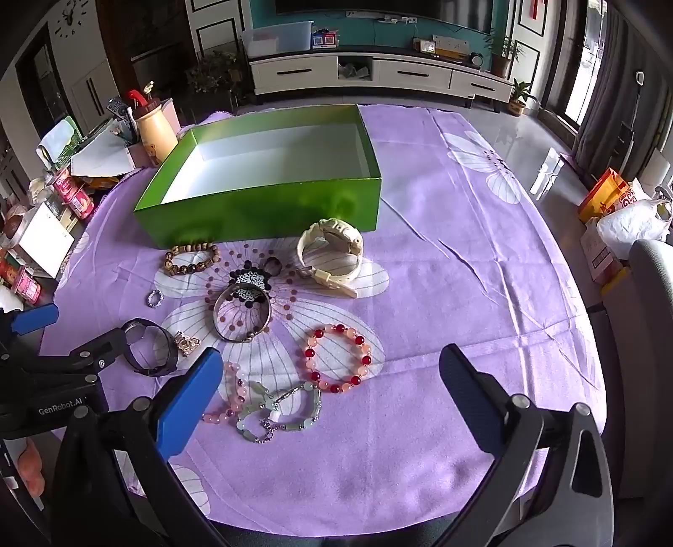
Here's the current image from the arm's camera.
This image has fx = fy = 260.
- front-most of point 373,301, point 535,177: point 373,301
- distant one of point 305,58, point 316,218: point 305,58
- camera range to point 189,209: 9.2 in
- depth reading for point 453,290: 9.5 in
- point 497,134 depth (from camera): 54.2 in
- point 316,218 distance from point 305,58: 68.2 in
